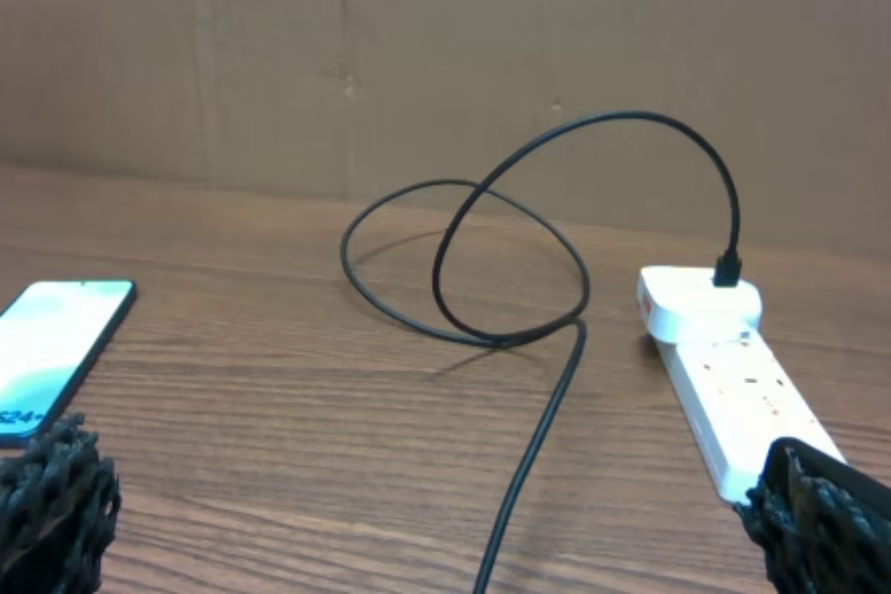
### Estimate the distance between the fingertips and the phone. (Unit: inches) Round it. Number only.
14

